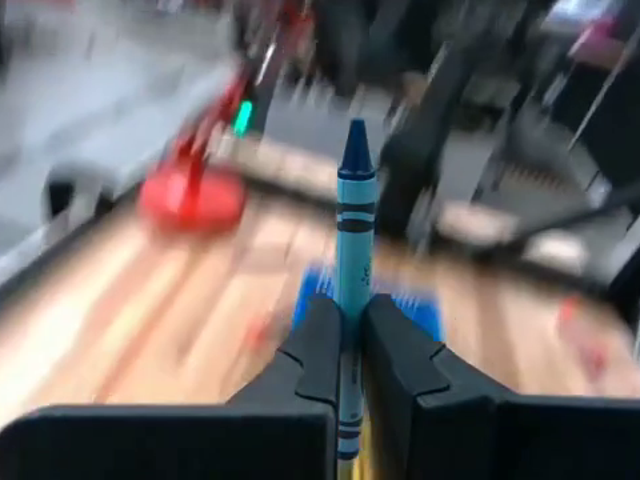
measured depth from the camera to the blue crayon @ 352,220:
9.4 centimetres
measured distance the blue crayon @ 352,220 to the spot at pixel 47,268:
47.6 centimetres
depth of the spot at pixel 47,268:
45.9 centimetres
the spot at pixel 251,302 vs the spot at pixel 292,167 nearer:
The spot at pixel 251,302
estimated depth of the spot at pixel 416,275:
61.6 centimetres
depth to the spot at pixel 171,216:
56.2 centimetres
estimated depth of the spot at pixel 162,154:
67.9 centimetres
